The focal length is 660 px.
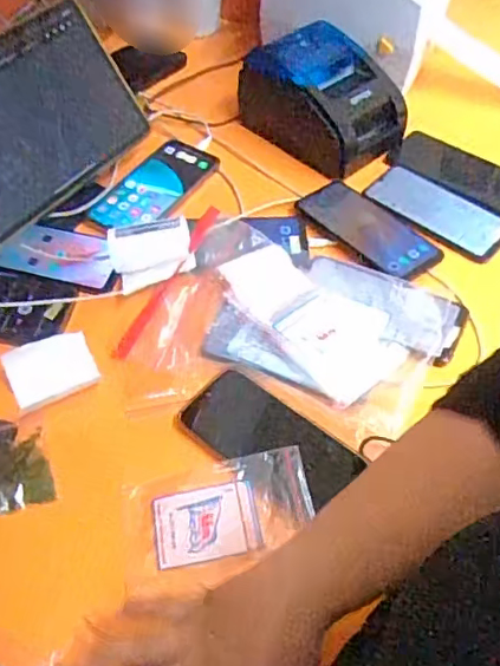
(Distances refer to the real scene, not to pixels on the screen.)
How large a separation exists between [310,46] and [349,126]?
0.104 metres

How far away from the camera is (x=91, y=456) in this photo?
58.1cm

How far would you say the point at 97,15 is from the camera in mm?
1124

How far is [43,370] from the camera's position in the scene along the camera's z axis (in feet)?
2.006

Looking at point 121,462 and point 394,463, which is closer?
point 394,463

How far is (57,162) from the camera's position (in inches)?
29.10

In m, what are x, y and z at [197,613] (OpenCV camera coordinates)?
(-0.035, 0.190, 0.439)

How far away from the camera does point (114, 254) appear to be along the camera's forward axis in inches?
27.16

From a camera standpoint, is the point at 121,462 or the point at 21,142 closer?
the point at 121,462

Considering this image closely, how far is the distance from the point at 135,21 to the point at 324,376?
815mm

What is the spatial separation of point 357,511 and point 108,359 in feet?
0.980

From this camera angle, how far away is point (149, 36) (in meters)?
1.168

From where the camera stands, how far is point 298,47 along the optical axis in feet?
2.599

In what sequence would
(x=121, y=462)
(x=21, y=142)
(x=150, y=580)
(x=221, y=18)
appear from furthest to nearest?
1. (x=221, y=18)
2. (x=21, y=142)
3. (x=121, y=462)
4. (x=150, y=580)

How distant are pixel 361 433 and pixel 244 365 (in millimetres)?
128

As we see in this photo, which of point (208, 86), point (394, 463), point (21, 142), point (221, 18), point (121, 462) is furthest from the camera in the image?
point (221, 18)

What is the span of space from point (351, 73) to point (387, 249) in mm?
234

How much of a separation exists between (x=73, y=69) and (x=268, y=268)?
0.313m

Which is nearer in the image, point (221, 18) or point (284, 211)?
point (284, 211)

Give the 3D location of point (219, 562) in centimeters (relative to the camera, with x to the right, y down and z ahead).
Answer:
(-2.4, 18.1, 51.2)

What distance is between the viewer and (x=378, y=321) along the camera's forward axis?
64.0cm

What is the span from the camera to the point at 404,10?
0.945 metres

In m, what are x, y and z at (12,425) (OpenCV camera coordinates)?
(-0.217, 0.085, 0.595)
